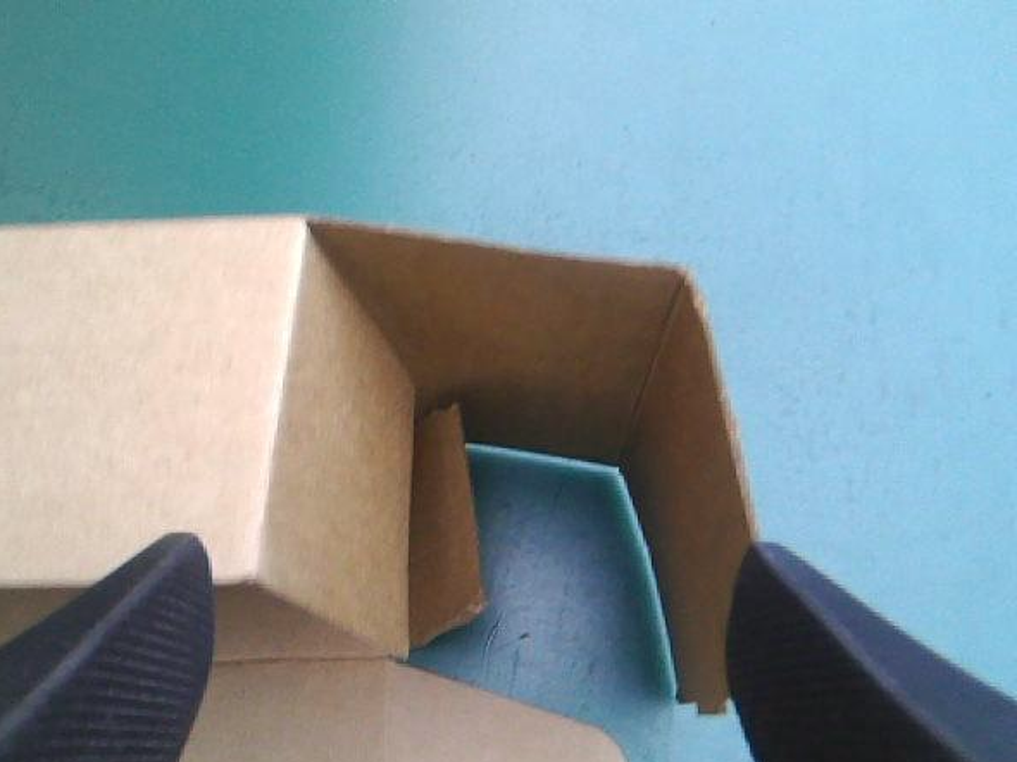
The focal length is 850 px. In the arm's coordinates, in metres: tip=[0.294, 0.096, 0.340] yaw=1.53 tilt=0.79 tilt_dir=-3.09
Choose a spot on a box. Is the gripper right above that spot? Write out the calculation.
Box: pixel (380, 337)
Going straight down, the gripper lands at: (518, 704)
Gap right in the image ≈ -0.045 m
Gap up in the image ≈ 0.113 m
Image right, in the arm's axes = (cos(yaw), sin(yaw)) = (cos(1.53), sin(1.53)) = (0.041, 0.999)
Image up, in the arm's axes = (-sin(yaw), cos(yaw)) = (-0.999, 0.041)
Move = gap right * image right + gap up * image up = -0.045 * (0.041, 0.999) + 0.113 * (-0.999, 0.041) = (-0.115, -0.040) m
New position = tip + move = (0.294, 0.096) + (-0.115, -0.040) = (0.179, 0.056) m
Length of the move = sqrt((-0.115)^2 + (-0.040)^2) = 0.122 m
Lined up (within 0.02 m)? 0.122 >= 0.02, so no
